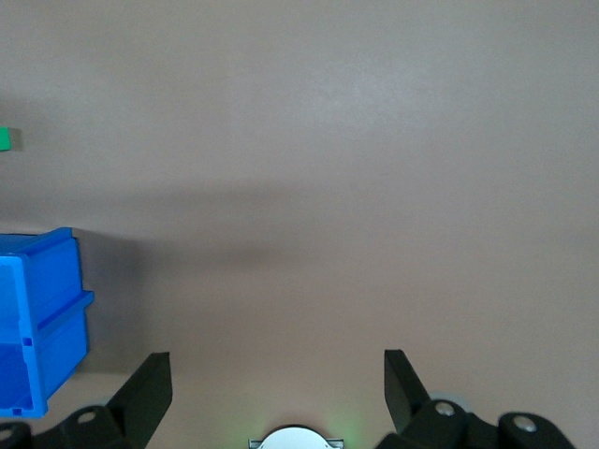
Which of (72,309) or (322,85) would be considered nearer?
(322,85)

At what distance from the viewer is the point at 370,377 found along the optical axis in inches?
26.21

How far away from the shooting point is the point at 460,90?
545mm

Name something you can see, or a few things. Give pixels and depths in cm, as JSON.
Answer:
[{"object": "green cube", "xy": [5, 138], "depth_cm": 56.3}]

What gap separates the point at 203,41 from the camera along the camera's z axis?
1.755 feet

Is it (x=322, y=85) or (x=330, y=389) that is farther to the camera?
(x=330, y=389)

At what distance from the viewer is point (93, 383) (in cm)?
67.9

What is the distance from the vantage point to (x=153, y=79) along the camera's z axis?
0.549 m

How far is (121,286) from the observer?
632mm

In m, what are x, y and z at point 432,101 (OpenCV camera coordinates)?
(0.200, -0.190, 0.549)

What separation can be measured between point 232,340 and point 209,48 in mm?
488

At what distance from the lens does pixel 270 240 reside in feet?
1.992

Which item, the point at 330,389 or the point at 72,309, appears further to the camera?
the point at 330,389

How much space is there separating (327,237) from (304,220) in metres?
0.047

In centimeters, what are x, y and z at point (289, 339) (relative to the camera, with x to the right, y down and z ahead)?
(-2.2, 20.3, 65.0)

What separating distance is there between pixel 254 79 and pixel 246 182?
159 mm

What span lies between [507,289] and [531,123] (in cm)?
27.7

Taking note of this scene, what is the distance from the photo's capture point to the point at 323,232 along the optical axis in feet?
1.975
